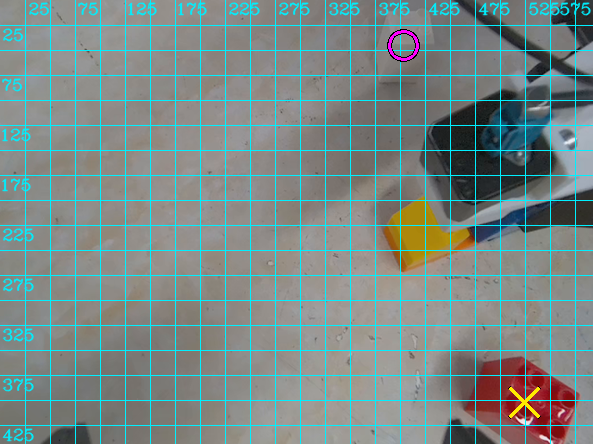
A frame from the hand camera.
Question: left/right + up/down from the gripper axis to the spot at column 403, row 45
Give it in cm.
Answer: 11.0 centimeters right, then 6.6 centimeters up

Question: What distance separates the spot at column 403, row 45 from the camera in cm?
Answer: 27.8 centimeters

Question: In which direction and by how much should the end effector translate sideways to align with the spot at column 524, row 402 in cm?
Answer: 13.8 centimeters right

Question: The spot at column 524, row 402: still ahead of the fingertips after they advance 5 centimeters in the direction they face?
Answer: yes

